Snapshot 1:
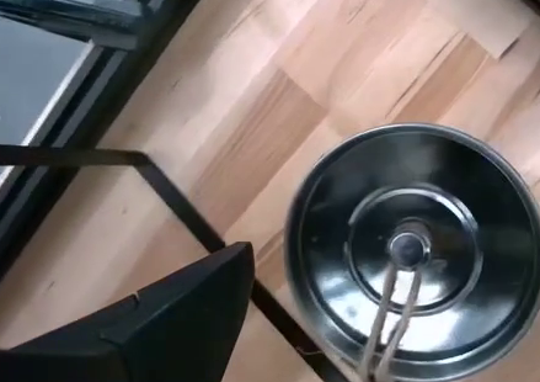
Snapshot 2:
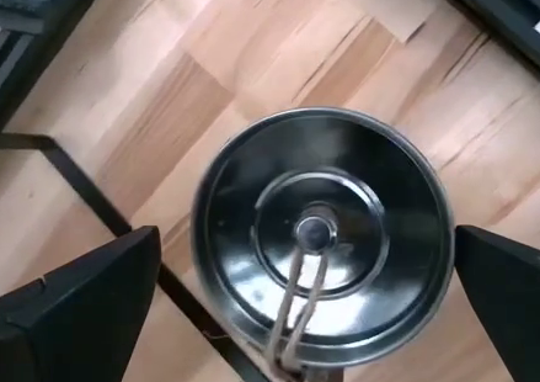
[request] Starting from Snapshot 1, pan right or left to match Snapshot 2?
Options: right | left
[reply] right
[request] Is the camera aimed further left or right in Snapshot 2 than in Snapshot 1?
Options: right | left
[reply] right
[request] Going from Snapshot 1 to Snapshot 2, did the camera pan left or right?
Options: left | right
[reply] right
